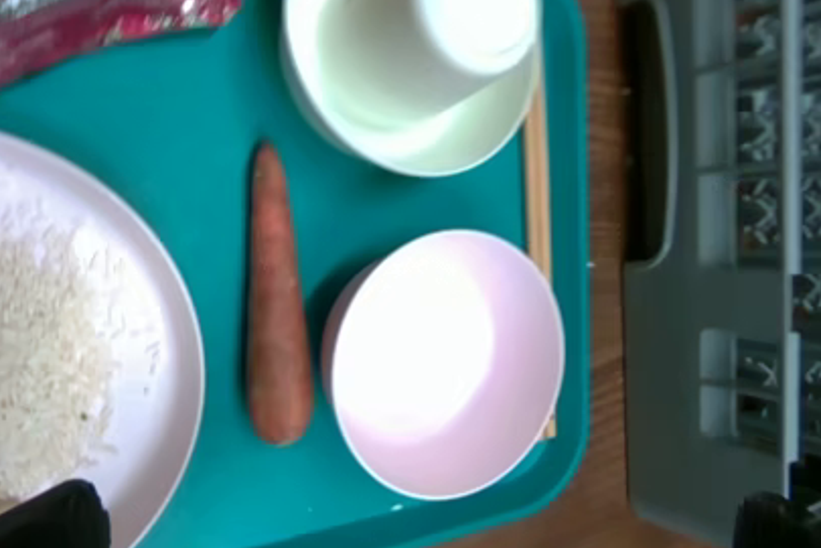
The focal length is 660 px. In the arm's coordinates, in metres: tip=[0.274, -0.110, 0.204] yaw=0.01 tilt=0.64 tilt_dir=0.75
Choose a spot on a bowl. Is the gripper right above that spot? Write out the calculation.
Bowl: pixel (444, 331)
Spot straight below the gripper: (187, 349)
Gap right in the image ≈ 0.129 m
Gap up in the image ≈ 0.000 m
Image right, in the arm's axes = (cos(yaw), sin(yaw)) = (cos(0.01), sin(0.01)) = (1.000, 0.010)
Image up, in the arm's axes = (-sin(yaw), cos(yaw)) = (-0.010, 1.000)
Move = gap right × image right + gap up × image up = 0.129 × (1.000, 0.010) + 0.000 × (-0.010, 1.000) = (0.129, 0.001) m
Target = tip + move = (0.274, -0.110) + (0.129, 0.001) = (0.403, -0.109) m
Distance to move = √(0.129² + 0.001²) = 0.129 m
Lined up (within 0.02 m)? 0.129 ≥ 0.02, so no
